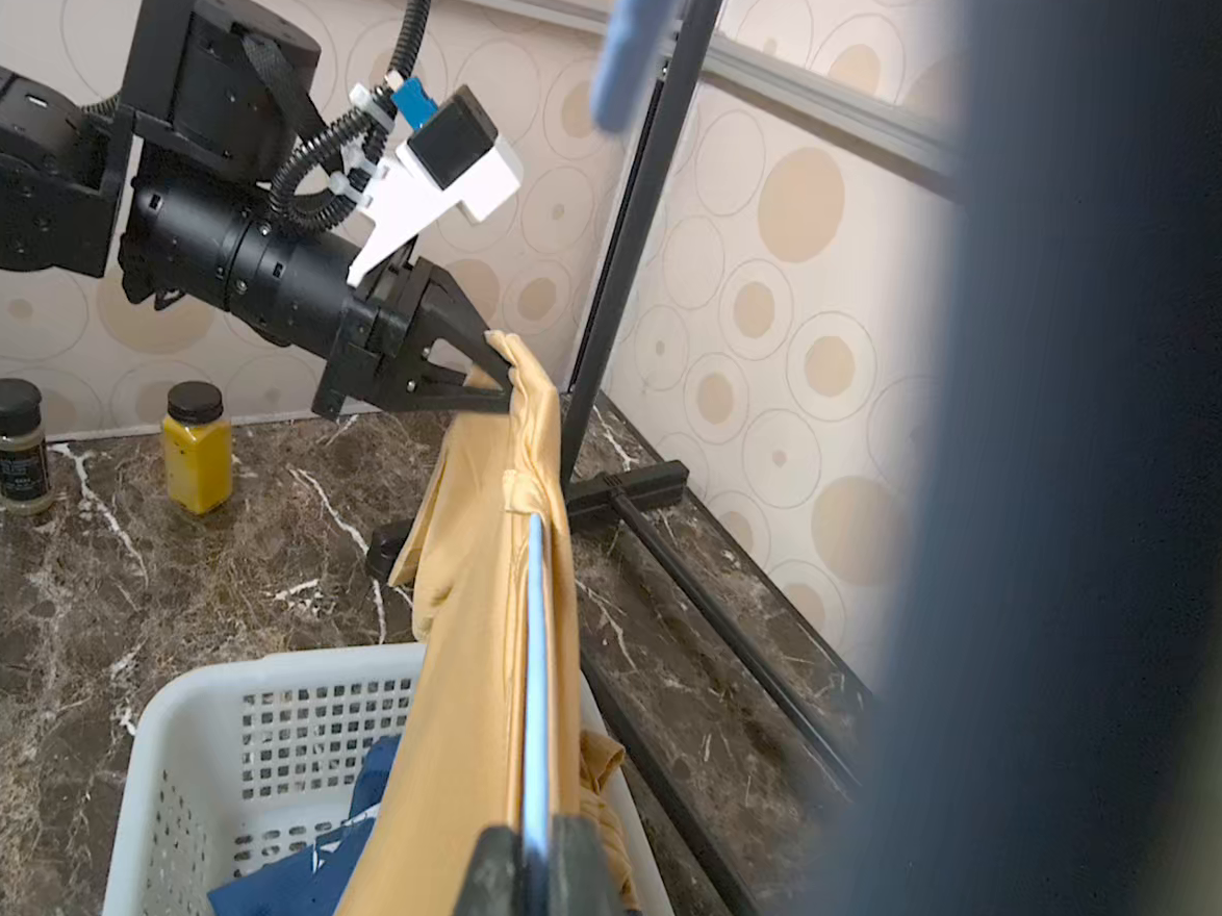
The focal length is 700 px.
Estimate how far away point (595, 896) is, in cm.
7.6
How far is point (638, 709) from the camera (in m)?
0.590
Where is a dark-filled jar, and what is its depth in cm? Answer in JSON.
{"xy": [11, 447], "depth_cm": 54.4}
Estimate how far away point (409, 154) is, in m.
0.303
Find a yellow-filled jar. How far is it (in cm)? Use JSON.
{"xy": [197, 452], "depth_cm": 59.1}
